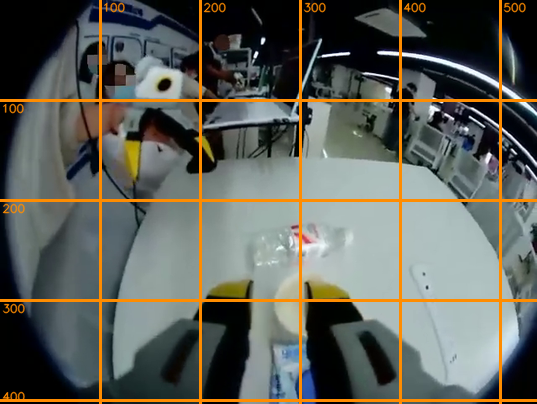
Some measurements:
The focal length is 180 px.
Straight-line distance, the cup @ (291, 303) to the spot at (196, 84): 159.9 cm.
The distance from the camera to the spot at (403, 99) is 211.9 cm.
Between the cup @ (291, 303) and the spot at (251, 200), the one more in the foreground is the cup @ (291, 303).
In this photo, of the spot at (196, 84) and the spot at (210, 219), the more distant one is the spot at (196, 84).
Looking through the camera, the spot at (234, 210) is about 37.7 cm away.
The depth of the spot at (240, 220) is 35.5 cm.
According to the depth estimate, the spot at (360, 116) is 413.7 cm from the camera.
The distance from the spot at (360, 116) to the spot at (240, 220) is 516.1 cm.
